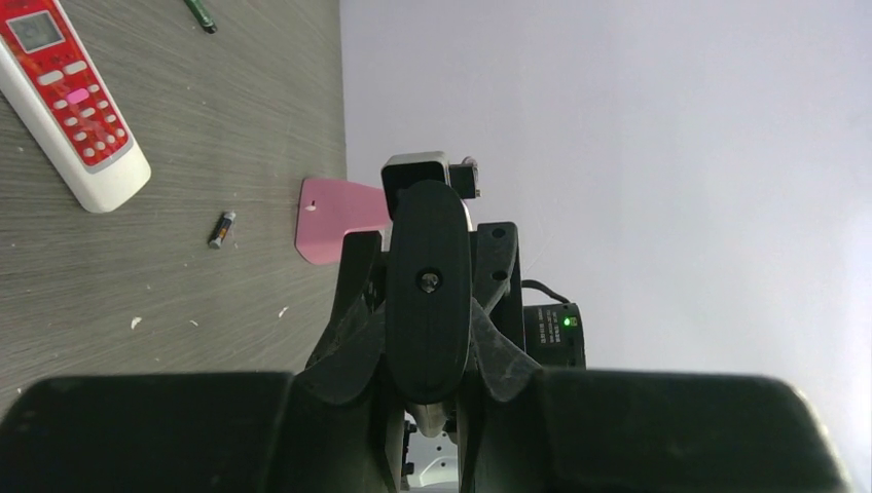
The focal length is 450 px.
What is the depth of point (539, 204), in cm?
81.4
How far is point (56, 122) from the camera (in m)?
0.246
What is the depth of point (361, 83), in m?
0.828
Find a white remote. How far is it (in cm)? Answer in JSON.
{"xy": [52, 86], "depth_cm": 24.3}
